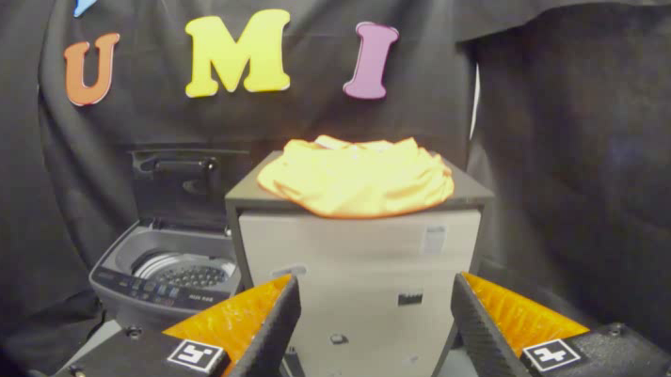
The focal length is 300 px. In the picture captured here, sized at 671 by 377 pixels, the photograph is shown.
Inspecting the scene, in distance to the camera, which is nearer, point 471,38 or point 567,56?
point 567,56

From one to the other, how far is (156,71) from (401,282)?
105.2cm

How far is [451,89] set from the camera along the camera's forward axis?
2.913 ft

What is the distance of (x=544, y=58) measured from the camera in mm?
515

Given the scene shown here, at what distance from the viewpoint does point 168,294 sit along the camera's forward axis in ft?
1.678

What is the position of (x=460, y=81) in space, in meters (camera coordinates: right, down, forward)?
(0.401, -0.398, 0.868)

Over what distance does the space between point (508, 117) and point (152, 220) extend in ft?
3.461

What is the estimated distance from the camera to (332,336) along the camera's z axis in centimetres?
52.6

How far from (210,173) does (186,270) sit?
312mm

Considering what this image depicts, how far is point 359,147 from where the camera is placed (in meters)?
0.604

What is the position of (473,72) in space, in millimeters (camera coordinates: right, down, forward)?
(448, -434, 853)

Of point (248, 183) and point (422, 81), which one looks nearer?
point (248, 183)

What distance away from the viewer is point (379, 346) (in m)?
0.544

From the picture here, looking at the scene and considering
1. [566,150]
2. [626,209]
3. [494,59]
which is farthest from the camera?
[494,59]

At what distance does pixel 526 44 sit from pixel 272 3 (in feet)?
2.597

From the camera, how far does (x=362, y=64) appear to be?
35.66 inches

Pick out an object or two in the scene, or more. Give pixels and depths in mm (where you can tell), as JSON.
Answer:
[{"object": "grey top-loading washing machine", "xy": [168, 279]}, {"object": "boxy beige cabinet", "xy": [362, 307], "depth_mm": 489}, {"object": "crumpled yellow-orange garment", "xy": [358, 176], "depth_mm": 417}]

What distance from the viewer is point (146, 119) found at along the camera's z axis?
36.18 inches
